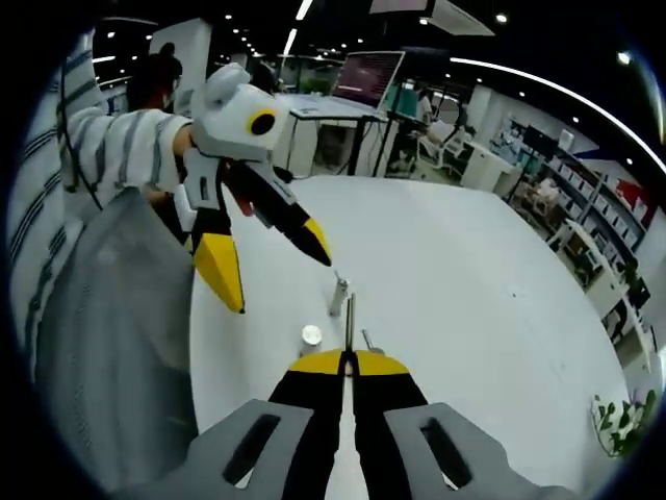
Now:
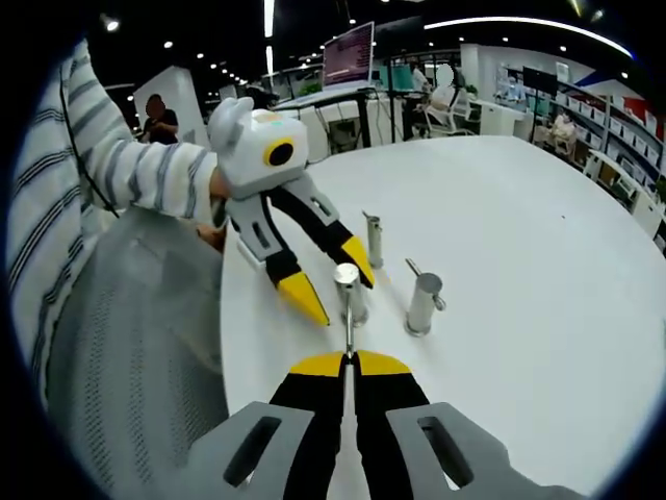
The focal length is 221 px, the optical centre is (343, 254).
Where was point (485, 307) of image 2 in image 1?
[415, 365]
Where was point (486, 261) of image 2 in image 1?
[427, 325]
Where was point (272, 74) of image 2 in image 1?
[286, 56]
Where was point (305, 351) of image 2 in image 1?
[260, 372]
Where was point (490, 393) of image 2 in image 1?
hidden
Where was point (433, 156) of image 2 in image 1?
[411, 201]
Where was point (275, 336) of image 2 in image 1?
[235, 354]
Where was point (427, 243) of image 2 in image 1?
[380, 296]
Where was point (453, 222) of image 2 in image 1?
[409, 279]
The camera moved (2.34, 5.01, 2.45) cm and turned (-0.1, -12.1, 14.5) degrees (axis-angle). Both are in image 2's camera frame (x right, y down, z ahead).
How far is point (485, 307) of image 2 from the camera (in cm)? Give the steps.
Same point in image 1: (415, 365)
Lens distortion: too large to triangulate
Depth by eye ≈ 18.6 cm
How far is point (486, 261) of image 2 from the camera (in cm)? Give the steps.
Same point in image 1: (427, 325)
Lens distortion: too large to triangulate
Depth by eye ≈ 22.8 cm
